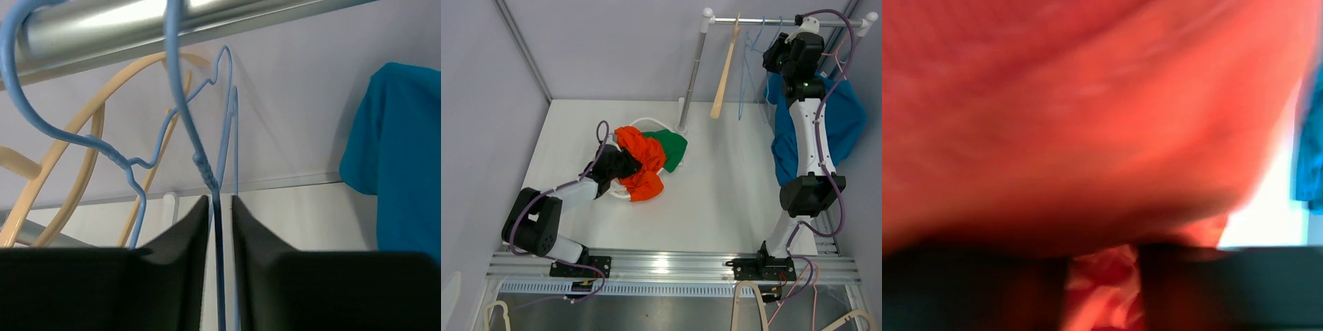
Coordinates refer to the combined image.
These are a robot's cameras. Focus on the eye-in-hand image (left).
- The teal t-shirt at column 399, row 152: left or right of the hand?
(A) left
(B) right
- B
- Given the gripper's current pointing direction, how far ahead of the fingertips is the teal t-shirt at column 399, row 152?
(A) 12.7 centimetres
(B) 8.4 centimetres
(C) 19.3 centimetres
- A
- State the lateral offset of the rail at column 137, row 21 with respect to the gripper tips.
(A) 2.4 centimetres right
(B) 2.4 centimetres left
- B
